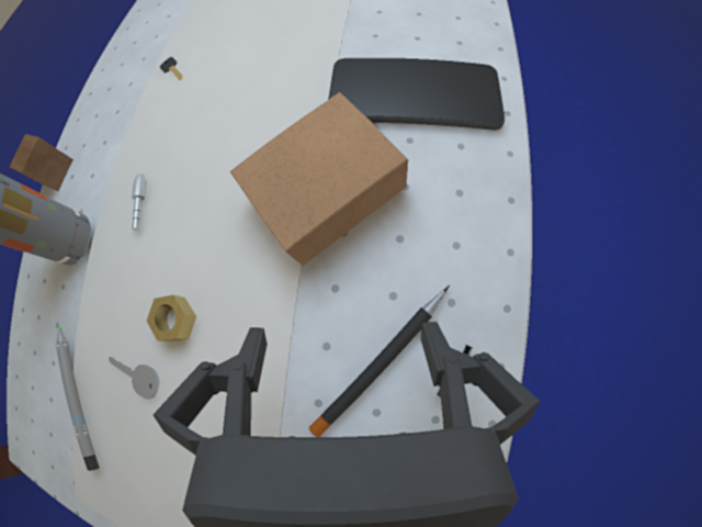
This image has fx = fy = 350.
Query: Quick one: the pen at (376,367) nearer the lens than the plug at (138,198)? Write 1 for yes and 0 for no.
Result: 1
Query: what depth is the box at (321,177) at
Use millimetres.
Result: 209 millimetres
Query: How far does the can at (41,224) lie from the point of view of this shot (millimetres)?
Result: 211 millimetres
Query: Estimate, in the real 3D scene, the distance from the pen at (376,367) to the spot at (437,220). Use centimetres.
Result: 10.8 centimetres
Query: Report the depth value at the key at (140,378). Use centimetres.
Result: 23.7 centimetres
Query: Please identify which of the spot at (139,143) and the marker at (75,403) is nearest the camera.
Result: the marker at (75,403)
